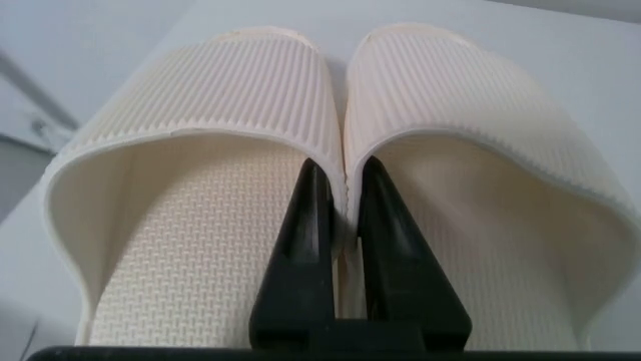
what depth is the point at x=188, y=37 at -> 271 mm
